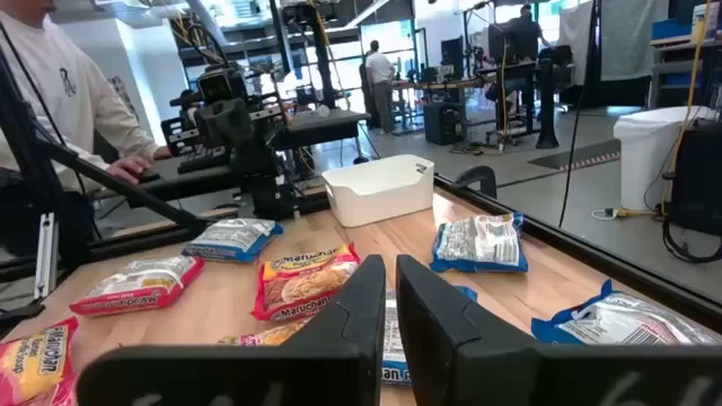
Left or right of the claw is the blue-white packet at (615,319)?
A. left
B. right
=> B
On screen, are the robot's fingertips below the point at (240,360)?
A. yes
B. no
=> B
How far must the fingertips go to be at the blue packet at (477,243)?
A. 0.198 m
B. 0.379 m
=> B
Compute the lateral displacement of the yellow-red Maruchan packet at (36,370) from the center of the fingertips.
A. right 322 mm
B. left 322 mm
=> B
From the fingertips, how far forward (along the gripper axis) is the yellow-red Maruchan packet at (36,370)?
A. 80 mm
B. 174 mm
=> B
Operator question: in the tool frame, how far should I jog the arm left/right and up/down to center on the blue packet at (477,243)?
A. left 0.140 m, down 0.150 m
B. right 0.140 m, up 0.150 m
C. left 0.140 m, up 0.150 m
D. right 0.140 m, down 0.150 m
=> D
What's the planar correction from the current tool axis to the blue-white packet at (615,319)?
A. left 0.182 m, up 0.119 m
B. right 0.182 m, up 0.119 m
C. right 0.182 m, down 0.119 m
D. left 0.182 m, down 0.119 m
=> C
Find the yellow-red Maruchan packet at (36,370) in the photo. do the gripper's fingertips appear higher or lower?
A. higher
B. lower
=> A
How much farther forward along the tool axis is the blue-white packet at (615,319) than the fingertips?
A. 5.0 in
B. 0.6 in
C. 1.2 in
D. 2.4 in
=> A
